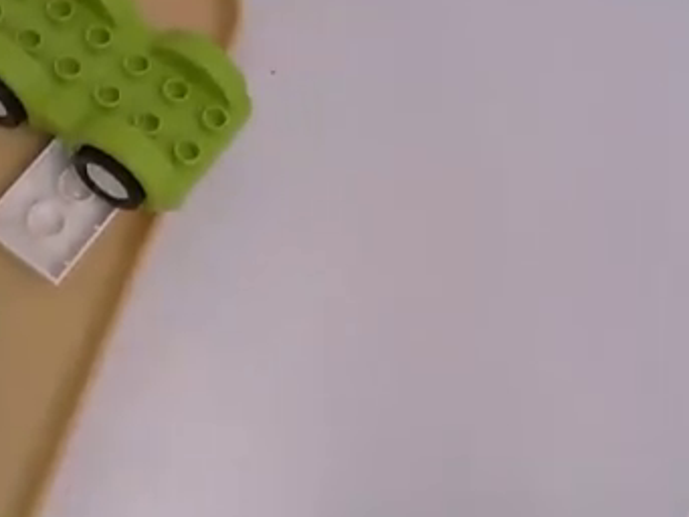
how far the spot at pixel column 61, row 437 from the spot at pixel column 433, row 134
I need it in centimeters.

The distance is about 20.0 centimeters.

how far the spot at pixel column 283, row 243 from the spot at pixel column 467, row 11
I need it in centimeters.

The distance is about 15.3 centimeters.

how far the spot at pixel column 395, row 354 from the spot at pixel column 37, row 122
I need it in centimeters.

The distance is about 16.5 centimeters.

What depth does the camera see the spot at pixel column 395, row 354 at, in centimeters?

32.6 centimeters, roughly.

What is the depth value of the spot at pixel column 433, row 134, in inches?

Around 13.9 inches.

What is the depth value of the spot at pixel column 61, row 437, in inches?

10.2 inches or so.

